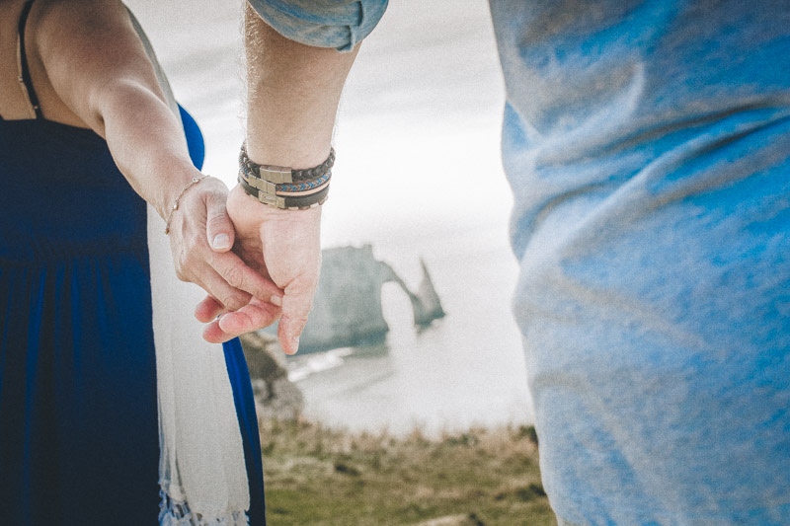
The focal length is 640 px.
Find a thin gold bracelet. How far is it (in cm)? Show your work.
Position in the image: (178, 199)
Edges: (165, 234), (201, 176)
Apparent size = √((201 - 165)² + (234 - 176)²) = 68 px
Actual size ≈ 5.5 cm
Distance from the camera = focal length · actual size / apparent size = 640 · 5.5 / 68 = 51.8 cm
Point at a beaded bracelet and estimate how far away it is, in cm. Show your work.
Position in the image: (285, 183)
Edges: (238, 178), (328, 187)
Apparent size = √((328 - 238)² + (187 - 178)²) = 90 px
Actual size ≈ 6.4 cm
Distance from the camera = focal length · actual size / apparent size = 640 · 6.4 / 90 = 45.5 cm
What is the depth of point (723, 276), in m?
0.294
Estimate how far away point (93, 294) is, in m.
0.637
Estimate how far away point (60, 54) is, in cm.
58.4
